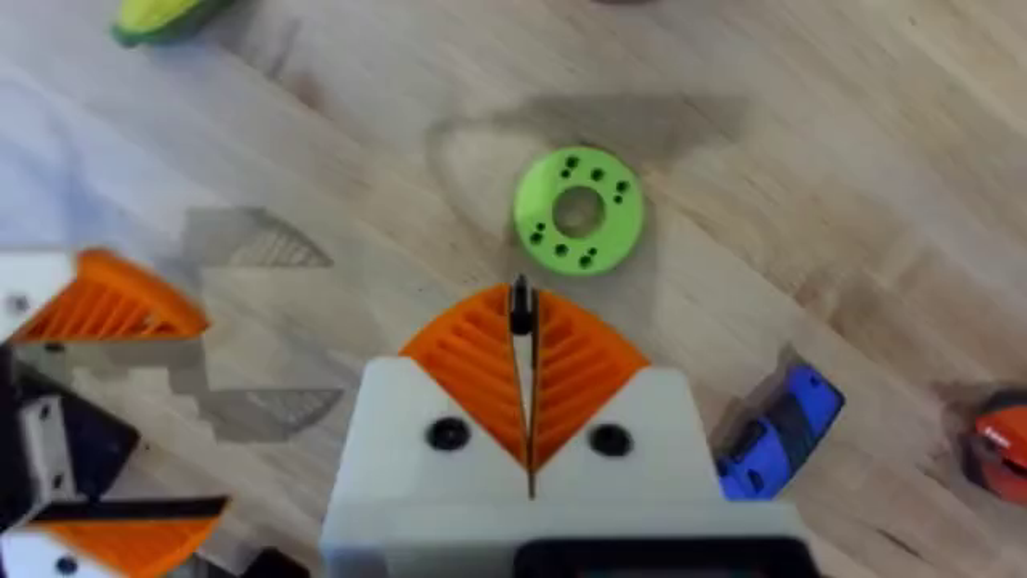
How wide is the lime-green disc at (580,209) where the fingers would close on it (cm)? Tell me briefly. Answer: 8.9 cm, roughly.
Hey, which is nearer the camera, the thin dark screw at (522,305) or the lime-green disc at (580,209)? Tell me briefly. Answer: The thin dark screw is nearer the lens.
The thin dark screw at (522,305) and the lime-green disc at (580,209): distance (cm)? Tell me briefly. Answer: Somewhere around 24.7 cm.
